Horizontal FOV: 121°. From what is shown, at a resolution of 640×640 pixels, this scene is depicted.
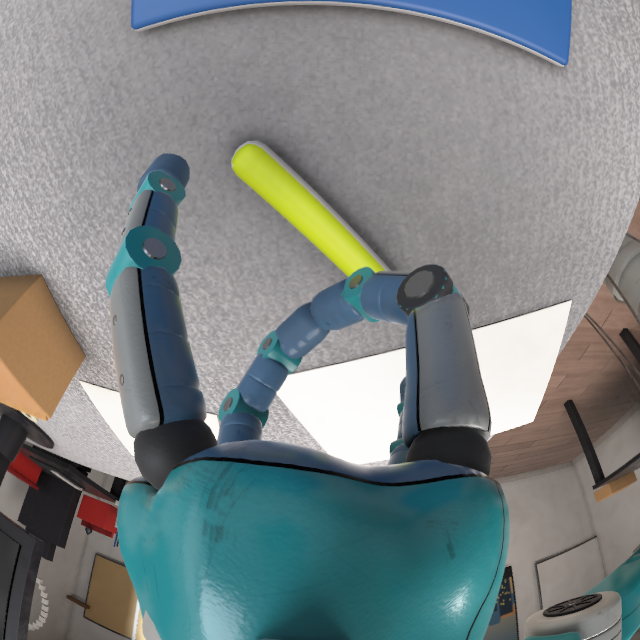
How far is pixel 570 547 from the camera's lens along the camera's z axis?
1935 millimetres

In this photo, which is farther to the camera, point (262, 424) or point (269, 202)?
point (269, 202)

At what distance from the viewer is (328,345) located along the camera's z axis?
11.87 inches

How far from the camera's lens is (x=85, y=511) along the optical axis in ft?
4.161

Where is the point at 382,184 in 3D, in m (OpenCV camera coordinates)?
(0.044, -0.095, 0.195)

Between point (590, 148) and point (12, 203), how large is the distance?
0.552m

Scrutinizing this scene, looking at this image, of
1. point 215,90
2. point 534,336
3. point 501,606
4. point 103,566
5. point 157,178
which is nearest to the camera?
point 157,178

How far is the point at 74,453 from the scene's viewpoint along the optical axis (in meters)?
0.684

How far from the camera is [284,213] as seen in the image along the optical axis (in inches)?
7.48

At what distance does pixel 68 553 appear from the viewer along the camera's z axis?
162.3cm

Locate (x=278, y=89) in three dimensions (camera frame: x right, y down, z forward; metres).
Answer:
(-0.026, -0.147, 0.153)

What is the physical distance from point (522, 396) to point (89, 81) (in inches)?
23.57

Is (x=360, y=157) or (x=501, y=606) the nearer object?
(x=360, y=157)

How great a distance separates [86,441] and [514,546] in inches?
149.48

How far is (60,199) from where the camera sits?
191mm

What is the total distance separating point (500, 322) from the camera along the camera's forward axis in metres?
0.271

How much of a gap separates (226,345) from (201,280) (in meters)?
0.082

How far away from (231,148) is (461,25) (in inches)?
6.95

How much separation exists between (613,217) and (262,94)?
1.073ft

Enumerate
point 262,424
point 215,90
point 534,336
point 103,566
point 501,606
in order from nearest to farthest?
point 262,424, point 215,90, point 534,336, point 501,606, point 103,566

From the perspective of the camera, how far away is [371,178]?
0.633 feet

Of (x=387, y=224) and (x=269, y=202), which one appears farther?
(x=387, y=224)

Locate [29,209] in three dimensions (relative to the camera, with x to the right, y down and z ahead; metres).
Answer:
(-0.297, -0.113, 0.192)
